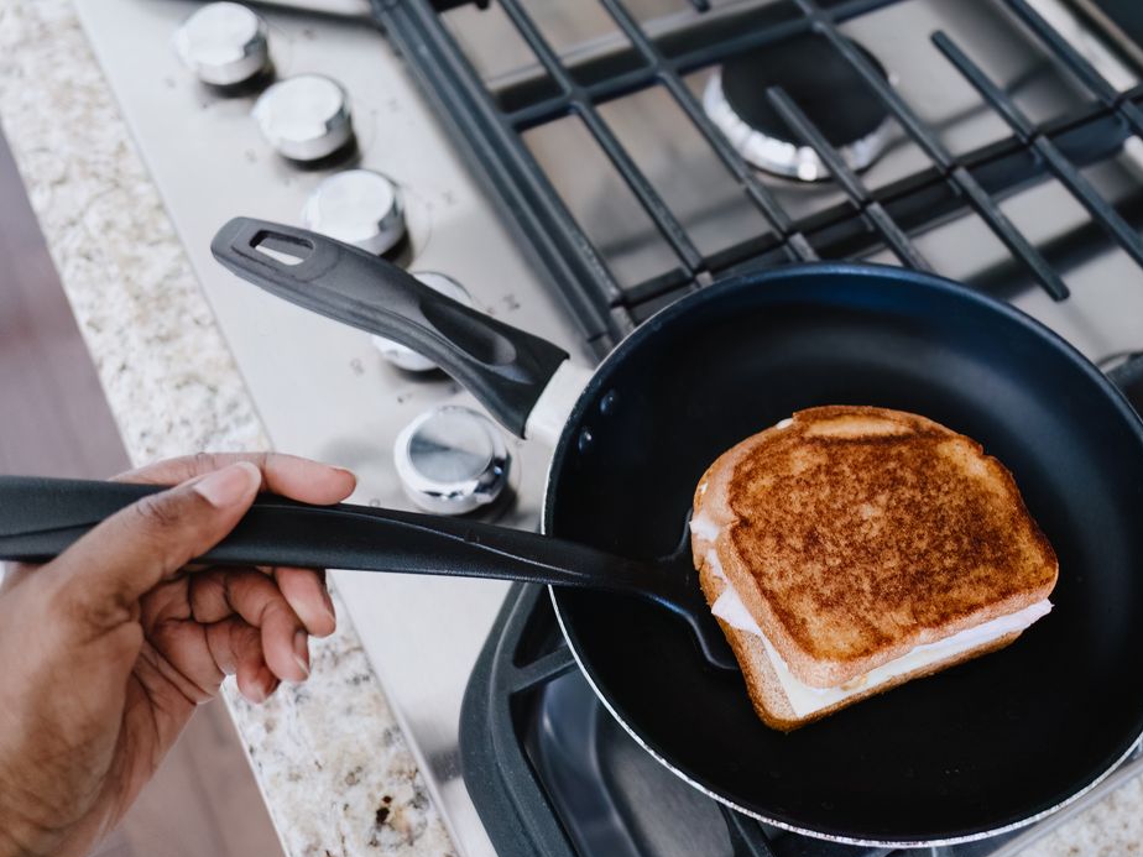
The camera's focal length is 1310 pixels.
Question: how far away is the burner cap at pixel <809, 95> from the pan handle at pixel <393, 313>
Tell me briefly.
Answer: 24.1 cm

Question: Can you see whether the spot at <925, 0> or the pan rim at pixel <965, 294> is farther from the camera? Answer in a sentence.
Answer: I think the spot at <925, 0>.

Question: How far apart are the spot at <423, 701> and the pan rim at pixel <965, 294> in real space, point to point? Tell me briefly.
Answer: 25.8 cm or so.

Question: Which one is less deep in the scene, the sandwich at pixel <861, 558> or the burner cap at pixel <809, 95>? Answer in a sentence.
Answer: The sandwich sits closer.

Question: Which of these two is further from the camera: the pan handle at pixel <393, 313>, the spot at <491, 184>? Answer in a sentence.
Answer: My answer is the spot at <491, 184>.

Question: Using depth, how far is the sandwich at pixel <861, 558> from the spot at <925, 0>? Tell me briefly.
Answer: Somewhere around 33.1 cm.

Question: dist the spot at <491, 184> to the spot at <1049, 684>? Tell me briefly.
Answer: approx 30.5 cm

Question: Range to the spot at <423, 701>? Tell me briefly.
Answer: 46.9 cm.

